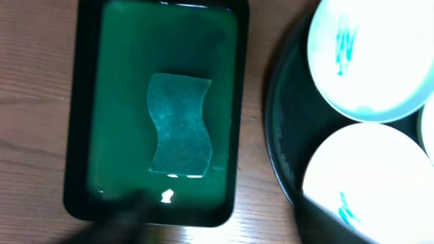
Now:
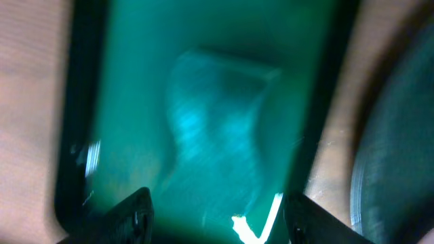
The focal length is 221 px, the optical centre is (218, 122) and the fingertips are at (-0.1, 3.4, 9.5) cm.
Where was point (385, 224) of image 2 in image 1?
[290, 163]
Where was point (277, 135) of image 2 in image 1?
[218, 118]
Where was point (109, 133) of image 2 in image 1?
[106, 134]
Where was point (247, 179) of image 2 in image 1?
[205, 144]
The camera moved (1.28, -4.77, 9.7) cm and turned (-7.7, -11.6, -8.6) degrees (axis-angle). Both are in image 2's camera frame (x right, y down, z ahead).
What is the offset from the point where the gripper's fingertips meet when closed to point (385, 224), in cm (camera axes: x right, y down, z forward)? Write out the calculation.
Same point in image 1: (290, 163)
Lens distortion: small
With the camera's turn undone = (290, 163) rotated by (7.7, 11.6, 8.6) degrees = (336, 150)
Parallax in y = 150 − 224 = -74 px
Pixels from centre = 150 − 122 = 28 px
Depth = (focal length × move down − pixels from centre × move ahead) / parallax = (221 × (-4.77) − 28 × 9.7) / (-74) = (-1054.17 − 271.6) / (-74) = -1325.77 / (-74) = 17.9 cm
Right of the camera ≈ 13.7 cm
Down from the camera ≈ 8.4 cm
From the fingertips = (right, down, depth) − fingertips = (13.7, 8.4, 17.9) − (-0.1, 3.4, 9.5) = (13.8, 5.0, 8.4) cm
Between the fingers? no
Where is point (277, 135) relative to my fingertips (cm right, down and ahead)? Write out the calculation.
Same point in image 1: (218, 118)
Lens distortion: small
With the camera's turn undone = (218, 118) rotated by (7.7, 11.6, 8.6) degrees = (266, 91)
Parallax in y = 91 − 135 = -44 px
Pixels from centre = 91 − 122 = -31 px
Depth = (focal length × move down − pixels from centre × move ahead) / parallax = (221 × (-4.77) − (-31) × 9.7) / (-44) = (-1054.17 − (-300.7)) / (-44) = -753.47 / (-44) = 17.1 cm
Right of the camera = (x − centre x) × depth / focal length = (277 − 218) × 17.1 / 221 = 4.6 cm
Down from the camera = (y − centre y) × depth / focal length = (135 − 122) × 17.1 / 221 = 1.0 cm
From the fingertips = (right, down, depth) − fingertips = (4.6, 1.0, 17.1) − (-0.1, 3.4, 9.5) = (4.7, -2.4, 7.6) cm
Between the fingers? no
